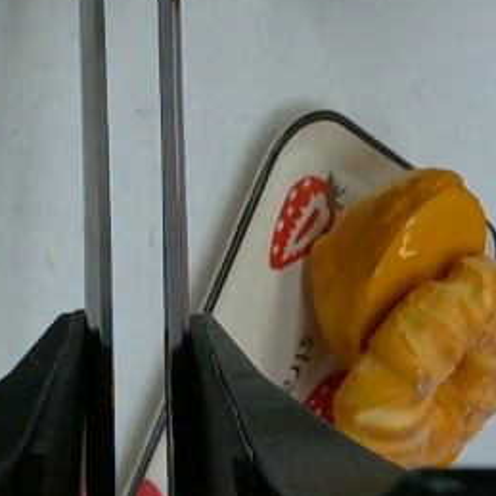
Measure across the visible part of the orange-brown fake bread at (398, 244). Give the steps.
Real size ≈ 10.5 cm
Endpoints: (317, 315), (465, 187)
Size in pixels = √((465 - 317)² + (315 - 187)²) = 196 px
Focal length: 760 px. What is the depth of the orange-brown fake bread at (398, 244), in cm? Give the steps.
Depth = focal length × real size / size in pixels = 760 × 10.5 / 196 = 40.7 cm
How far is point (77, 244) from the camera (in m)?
0.357
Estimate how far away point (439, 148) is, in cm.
50.4
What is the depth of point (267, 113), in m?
0.409
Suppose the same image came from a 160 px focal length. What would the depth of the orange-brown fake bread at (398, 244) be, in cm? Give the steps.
Depth = focal length × real size / size in pixels = 160 × 10.5 / 196 = 8.6 cm
